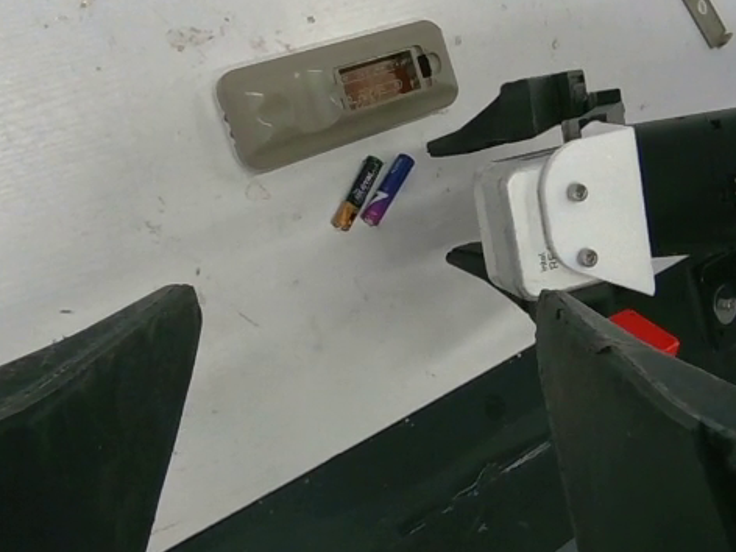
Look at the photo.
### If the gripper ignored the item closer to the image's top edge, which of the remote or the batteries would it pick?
The batteries

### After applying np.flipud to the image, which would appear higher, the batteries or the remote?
The batteries

